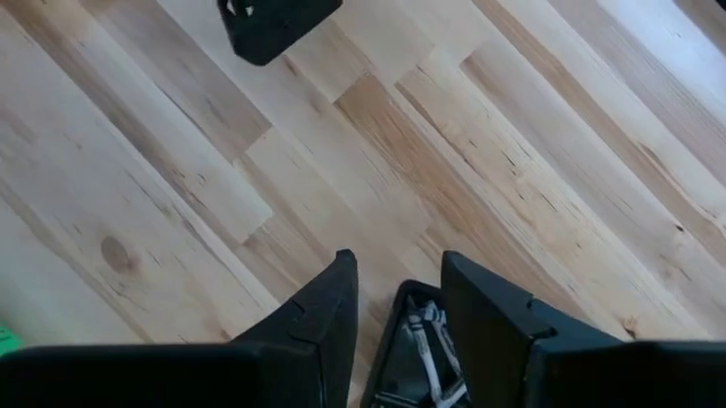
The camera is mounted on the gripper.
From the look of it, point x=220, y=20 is 28.0cm from the camera.
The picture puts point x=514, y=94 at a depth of 28.4cm.
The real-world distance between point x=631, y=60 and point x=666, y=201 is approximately 11.3cm.
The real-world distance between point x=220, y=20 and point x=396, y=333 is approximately 27.3cm.
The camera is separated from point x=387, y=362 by 27.2cm.
